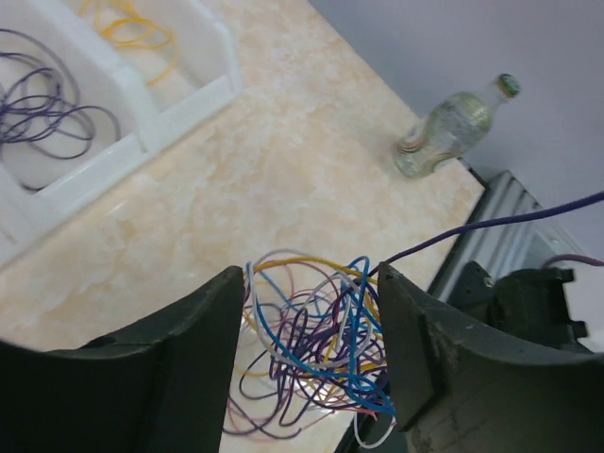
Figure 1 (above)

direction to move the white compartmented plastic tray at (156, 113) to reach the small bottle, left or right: right
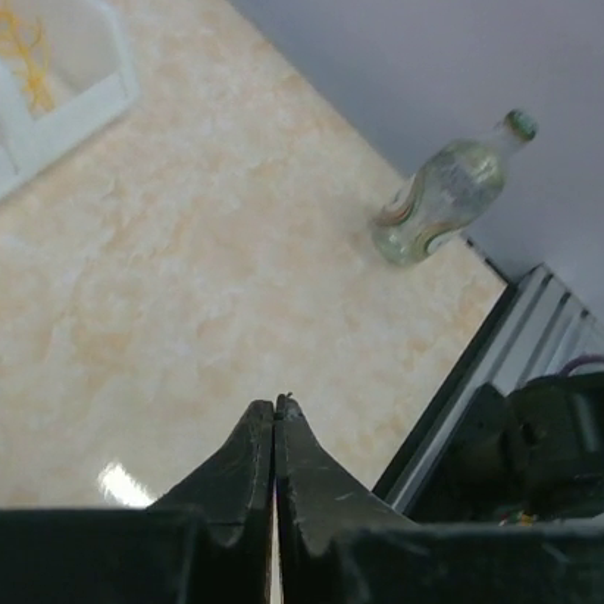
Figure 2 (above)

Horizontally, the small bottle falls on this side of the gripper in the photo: right
